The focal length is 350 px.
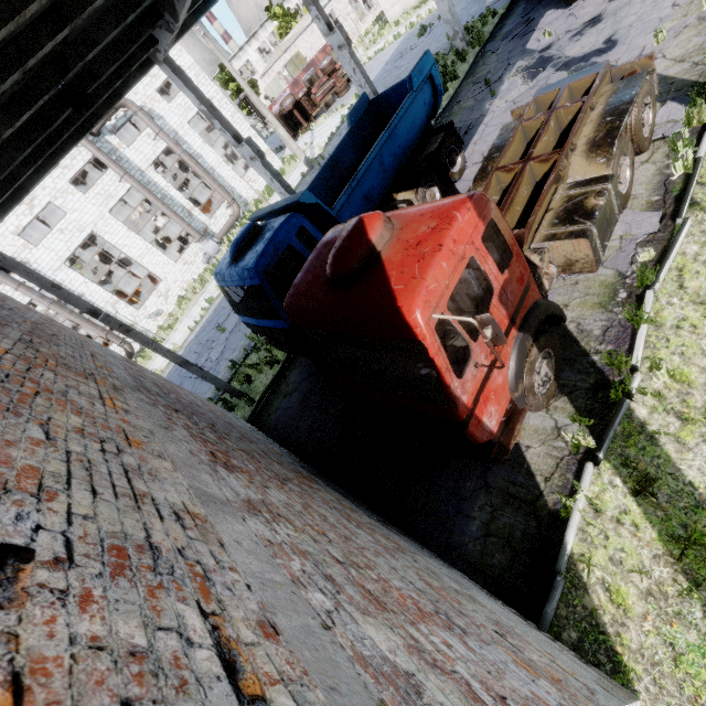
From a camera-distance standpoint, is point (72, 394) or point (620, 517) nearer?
point (72, 394)

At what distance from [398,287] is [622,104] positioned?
643 centimetres

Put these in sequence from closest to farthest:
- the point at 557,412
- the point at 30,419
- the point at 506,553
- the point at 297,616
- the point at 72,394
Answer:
the point at 297,616
the point at 30,419
the point at 72,394
the point at 506,553
the point at 557,412

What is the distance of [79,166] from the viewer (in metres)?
22.9

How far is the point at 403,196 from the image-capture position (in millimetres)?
10375

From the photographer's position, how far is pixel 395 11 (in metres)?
32.4

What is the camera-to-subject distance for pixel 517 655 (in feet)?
8.79

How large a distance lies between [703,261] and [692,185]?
1677 mm

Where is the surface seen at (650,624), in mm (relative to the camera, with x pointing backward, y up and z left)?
(-3859, -2973, -3250)

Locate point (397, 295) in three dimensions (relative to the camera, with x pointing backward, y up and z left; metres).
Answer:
(-3.67, 0.60, -0.46)

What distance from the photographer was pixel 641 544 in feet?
13.9

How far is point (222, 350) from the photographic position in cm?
1608

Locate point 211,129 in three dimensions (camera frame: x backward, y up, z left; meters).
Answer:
(-31.88, 20.17, 12.80)

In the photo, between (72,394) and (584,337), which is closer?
(72,394)

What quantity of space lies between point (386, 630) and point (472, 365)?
9.27ft

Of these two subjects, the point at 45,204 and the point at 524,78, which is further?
the point at 45,204

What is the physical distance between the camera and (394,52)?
27.5 metres

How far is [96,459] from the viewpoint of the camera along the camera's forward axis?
72.9 inches

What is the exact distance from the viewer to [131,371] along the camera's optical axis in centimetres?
695

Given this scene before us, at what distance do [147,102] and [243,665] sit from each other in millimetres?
33171

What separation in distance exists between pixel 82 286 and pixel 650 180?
96.4ft

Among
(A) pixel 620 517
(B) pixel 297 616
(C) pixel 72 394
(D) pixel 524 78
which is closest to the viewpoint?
(B) pixel 297 616

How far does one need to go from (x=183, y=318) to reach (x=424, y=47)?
77.0ft
